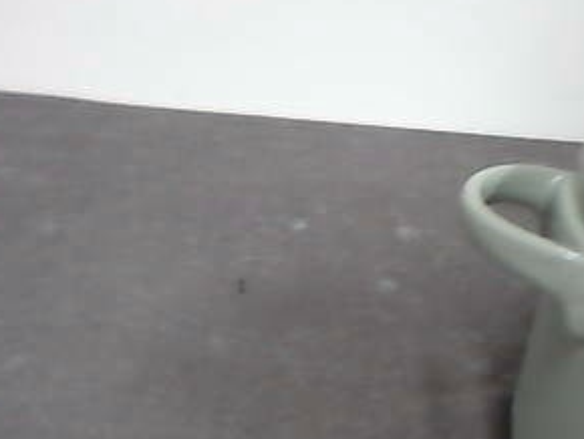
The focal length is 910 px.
* **closer one (the surface at 172,39, the surface at 325,367):** the surface at 325,367
* **depth at the surface at 121,278:** 48.4 centimeters
* **camera range to the surface at 504,359:** 43.0 centimeters
